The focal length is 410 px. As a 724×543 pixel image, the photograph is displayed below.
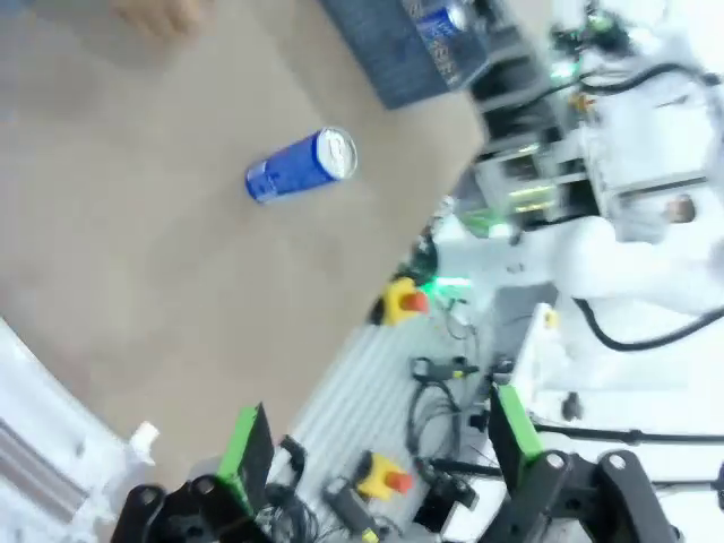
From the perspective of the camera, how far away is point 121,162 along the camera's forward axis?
1.131 feet

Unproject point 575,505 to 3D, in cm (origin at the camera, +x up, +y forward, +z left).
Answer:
(-5.9, 8.6, -5.5)

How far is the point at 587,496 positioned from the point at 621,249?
0.704 m

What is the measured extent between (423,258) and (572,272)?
32.3 centimetres

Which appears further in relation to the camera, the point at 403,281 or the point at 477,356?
the point at 477,356

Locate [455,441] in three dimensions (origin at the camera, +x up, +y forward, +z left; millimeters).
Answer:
(-414, 968, -233)

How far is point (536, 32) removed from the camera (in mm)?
1935

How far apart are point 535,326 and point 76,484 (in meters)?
1.147

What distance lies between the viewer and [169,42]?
0.376 metres

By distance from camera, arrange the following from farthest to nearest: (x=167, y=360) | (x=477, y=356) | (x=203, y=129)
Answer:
1. (x=477, y=356)
2. (x=203, y=129)
3. (x=167, y=360)

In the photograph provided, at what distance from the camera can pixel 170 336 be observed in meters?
0.376

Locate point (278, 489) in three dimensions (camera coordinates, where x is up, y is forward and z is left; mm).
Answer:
(-335, 586, 134)

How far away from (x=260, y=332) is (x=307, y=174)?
0.605 feet

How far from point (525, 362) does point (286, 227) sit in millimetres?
843

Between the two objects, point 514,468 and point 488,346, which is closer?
point 514,468

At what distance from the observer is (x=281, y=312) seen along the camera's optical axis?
476 mm

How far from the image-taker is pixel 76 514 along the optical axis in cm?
27.1

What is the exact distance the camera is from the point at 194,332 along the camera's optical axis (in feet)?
1.297

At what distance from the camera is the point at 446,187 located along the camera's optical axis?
29.39 inches

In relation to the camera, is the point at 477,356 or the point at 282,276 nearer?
the point at 282,276

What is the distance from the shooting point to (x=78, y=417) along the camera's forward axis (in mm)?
291

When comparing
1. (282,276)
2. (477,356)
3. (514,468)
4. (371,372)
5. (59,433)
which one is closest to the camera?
(514,468)

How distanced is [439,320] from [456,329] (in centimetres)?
6.5
